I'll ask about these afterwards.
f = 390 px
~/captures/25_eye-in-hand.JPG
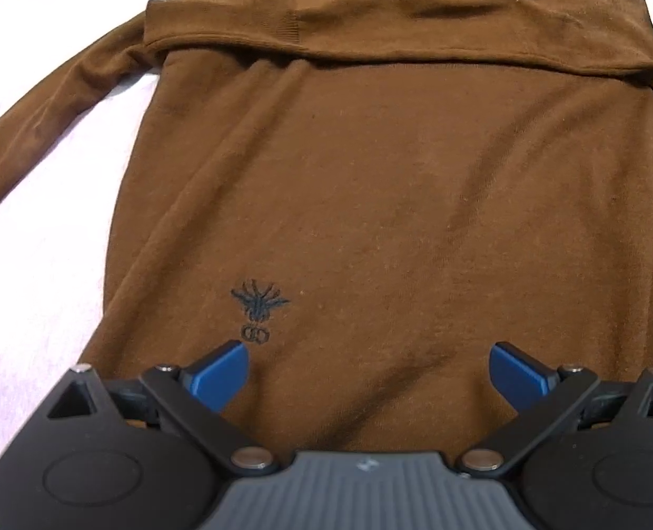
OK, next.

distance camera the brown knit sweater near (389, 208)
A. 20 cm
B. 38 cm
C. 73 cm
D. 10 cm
A.
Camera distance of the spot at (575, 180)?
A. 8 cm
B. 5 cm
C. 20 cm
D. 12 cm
C.
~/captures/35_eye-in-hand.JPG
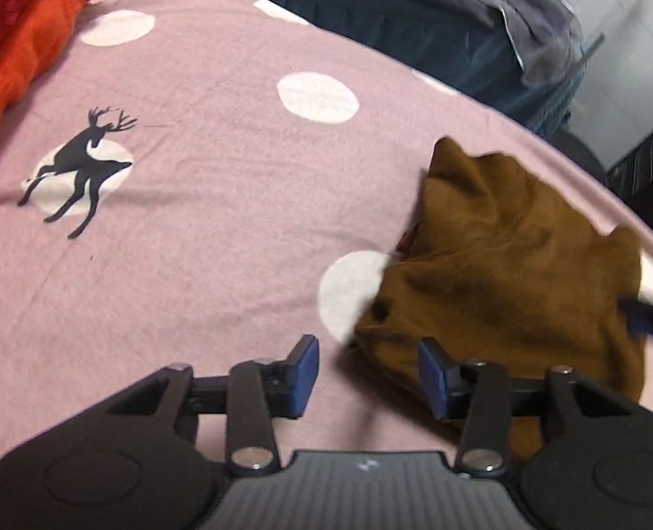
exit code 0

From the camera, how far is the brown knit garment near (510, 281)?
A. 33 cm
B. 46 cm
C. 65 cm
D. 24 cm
D.
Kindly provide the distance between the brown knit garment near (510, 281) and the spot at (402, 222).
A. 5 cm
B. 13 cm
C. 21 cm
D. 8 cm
D.
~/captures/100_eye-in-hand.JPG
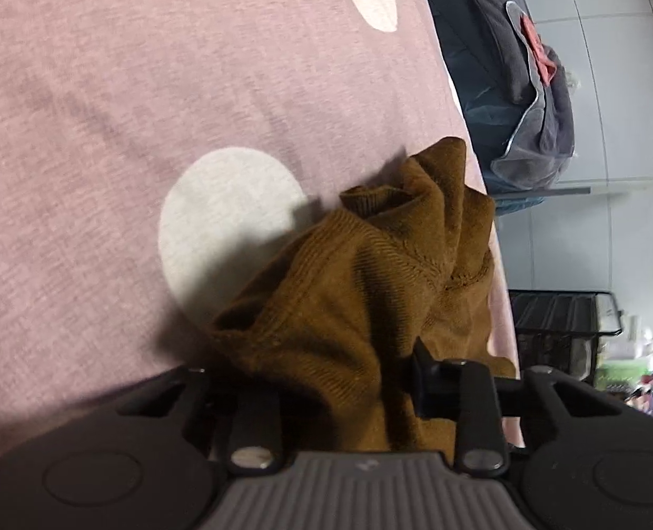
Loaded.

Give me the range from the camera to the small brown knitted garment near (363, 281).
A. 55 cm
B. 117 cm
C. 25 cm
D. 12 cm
D.
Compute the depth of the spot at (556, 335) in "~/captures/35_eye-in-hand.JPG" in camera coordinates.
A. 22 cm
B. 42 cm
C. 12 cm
A.
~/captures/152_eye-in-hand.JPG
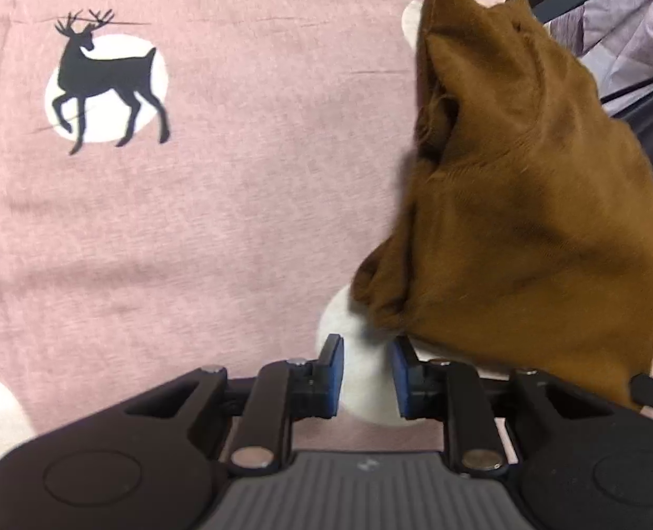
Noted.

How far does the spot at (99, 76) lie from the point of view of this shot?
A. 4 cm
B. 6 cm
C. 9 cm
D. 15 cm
D.
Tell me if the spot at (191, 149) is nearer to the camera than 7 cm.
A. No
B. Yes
A.
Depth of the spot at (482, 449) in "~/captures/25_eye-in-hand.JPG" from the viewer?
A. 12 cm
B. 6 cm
B.
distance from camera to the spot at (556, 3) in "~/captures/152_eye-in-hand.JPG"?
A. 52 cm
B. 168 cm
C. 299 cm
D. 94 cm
D.
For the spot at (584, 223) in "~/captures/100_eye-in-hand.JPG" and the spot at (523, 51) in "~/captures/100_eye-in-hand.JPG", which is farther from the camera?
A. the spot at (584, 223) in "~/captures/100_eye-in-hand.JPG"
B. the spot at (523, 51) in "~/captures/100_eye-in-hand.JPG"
A.
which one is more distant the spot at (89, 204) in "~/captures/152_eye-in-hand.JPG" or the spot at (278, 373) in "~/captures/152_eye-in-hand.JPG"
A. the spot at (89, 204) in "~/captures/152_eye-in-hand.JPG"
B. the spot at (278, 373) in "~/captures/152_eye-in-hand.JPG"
A.
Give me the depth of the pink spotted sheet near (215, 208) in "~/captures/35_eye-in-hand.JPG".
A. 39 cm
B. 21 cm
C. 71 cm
B.
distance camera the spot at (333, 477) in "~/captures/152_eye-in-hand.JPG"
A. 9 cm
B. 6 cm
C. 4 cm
B.
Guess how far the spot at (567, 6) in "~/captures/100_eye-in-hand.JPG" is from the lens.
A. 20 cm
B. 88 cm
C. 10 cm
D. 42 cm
B.
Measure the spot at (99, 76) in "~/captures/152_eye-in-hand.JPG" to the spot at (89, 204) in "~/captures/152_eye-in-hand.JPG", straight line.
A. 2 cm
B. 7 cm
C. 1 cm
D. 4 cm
B.
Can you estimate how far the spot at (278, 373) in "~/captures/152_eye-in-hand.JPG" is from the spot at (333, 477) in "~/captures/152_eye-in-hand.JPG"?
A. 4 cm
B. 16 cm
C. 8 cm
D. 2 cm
A.
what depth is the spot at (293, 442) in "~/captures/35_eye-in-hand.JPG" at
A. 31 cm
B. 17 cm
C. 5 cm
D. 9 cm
B.
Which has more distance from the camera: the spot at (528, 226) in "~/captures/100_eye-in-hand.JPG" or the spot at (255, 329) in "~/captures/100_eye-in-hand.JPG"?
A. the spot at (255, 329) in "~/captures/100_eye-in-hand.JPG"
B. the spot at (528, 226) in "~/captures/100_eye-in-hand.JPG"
B.
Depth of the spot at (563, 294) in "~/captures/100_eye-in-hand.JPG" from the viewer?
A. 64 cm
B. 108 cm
B.
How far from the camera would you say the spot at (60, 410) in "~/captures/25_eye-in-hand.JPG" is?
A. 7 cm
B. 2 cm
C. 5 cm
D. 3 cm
A.
